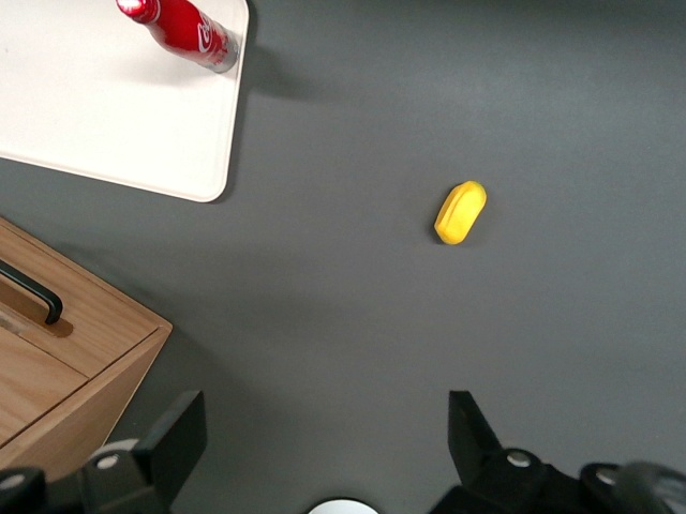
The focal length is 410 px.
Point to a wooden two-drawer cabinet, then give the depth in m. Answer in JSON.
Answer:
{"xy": [54, 353], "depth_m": 0.441}

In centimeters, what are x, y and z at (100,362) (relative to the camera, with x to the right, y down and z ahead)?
(-28.5, 12.1, 47.0)

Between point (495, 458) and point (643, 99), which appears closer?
point (495, 458)

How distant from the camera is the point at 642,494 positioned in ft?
0.27

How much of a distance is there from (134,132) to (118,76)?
0.07 metres

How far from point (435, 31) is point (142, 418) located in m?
0.70

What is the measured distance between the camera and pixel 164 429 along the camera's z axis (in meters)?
0.11

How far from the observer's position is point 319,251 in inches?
22.28

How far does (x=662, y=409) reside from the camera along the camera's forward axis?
60.0 cm

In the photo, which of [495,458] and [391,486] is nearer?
[495,458]

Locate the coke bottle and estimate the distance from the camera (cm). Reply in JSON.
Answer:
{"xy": [184, 27], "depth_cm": 38.6}

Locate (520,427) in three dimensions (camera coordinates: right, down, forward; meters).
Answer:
(0.260, 0.258, 0.619)

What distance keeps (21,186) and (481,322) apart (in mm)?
666

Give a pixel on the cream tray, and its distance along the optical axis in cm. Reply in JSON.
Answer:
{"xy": [97, 118], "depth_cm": 53.4}

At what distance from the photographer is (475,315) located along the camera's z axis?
0.58 meters

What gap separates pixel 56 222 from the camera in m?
0.57

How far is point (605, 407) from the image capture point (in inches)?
23.78

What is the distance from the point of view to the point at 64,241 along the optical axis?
58.2 centimetres

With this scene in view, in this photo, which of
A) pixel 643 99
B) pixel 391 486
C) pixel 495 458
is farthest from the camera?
pixel 391 486

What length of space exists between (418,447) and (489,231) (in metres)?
0.35
